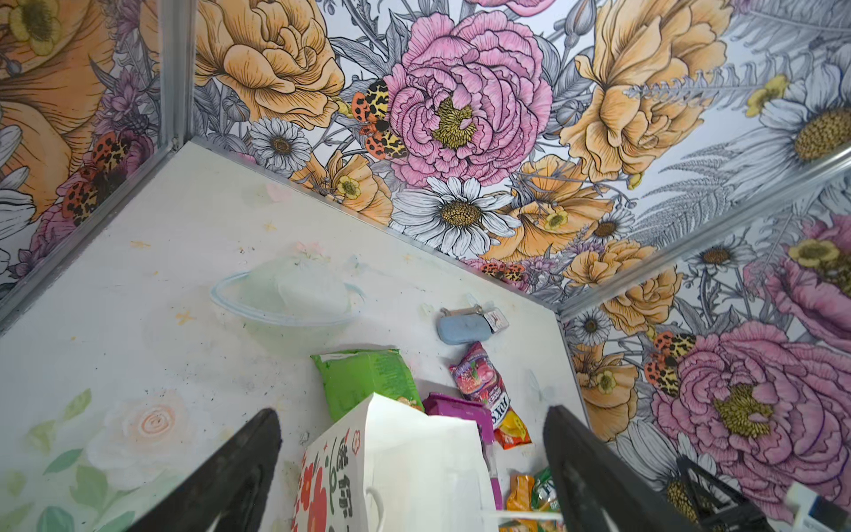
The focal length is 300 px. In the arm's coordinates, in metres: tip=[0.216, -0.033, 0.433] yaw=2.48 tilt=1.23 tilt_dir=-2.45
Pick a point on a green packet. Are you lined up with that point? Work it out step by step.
Green packet: at (356, 372)
Going straight down, the gripper lands at: (235, 507)
Error right in the image ≈ 0.119 m
Error up in the image ≈ 0.164 m
Image right, in the arm's axes = (cos(yaw), sin(yaw)) = (cos(2.48), sin(2.48)) = (-0.789, 0.614)
Image up, in the arm's axes = (-sin(yaw), cos(yaw)) = (-0.614, -0.789)
Move = error right × image right + error up × image up = 0.119 × (-0.789, 0.614) + 0.164 × (-0.614, -0.789) = (-0.195, -0.056) m
New position = tip + move = (0.216, -0.033) + (-0.195, -0.056) = (0.021, -0.089) m
Length of the move = √((-0.195)² + (-0.056)²) = 0.203 m
Lined up (within 0.02 m)? 0.203 ≥ 0.02, so no
